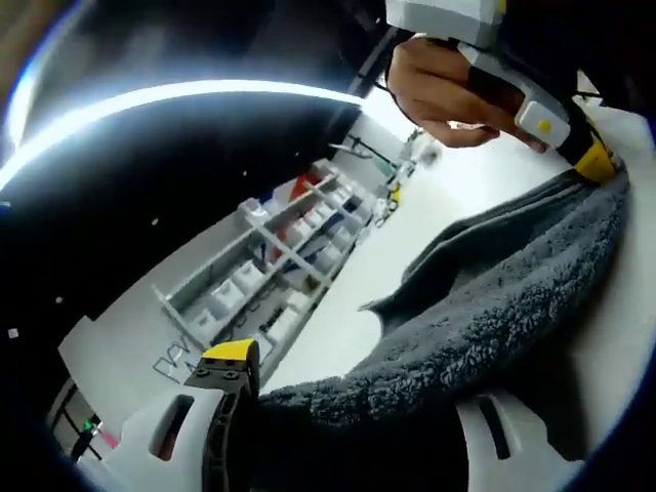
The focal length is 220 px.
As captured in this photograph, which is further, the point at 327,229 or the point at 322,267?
the point at 327,229

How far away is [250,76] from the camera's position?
1925mm

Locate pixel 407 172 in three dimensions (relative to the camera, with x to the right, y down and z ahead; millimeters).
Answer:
(566, -546, 1498)

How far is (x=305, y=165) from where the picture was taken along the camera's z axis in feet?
16.848

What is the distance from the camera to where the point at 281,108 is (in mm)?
2848

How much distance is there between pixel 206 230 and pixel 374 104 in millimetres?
5395

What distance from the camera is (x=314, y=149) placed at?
16.184 ft

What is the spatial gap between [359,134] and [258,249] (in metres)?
4.653

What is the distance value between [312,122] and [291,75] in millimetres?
1458

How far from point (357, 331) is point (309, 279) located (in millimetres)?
3031

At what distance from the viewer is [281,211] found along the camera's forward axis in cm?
314.0

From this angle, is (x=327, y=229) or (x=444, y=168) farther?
(x=327, y=229)

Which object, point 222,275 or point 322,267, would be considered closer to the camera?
point 222,275

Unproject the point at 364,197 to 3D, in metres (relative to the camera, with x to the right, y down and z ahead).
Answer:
(0.801, -1.189, 5.232)

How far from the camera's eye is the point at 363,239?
4.574 feet

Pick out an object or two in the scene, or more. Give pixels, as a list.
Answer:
- fluffy grey terry towel (493, 328)

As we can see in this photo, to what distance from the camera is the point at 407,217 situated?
2.320 ft

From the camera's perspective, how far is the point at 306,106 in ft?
11.037
